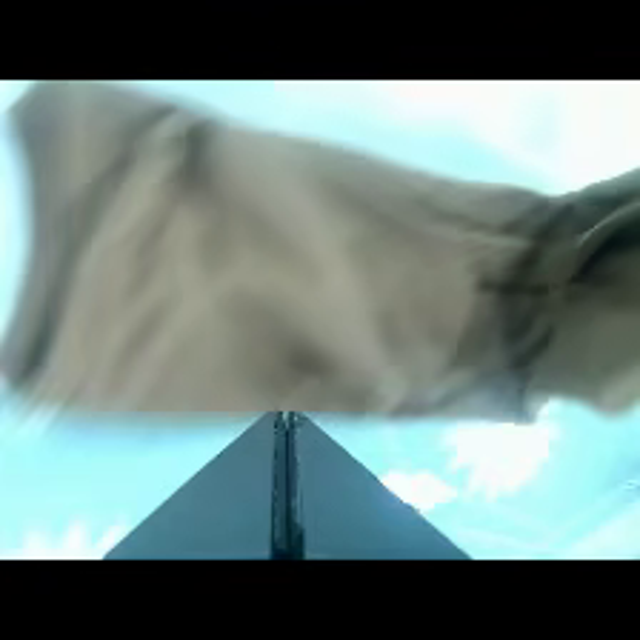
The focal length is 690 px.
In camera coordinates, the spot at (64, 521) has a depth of 33.7 cm.
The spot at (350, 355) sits 41.5 cm from the camera.
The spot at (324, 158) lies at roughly 39.4 cm from the camera.
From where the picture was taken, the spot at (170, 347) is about 35.8 cm away.
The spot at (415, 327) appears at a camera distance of 43.9 cm.
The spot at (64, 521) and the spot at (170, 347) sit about 10.0 cm from each other.
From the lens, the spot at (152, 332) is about 35.2 cm away.
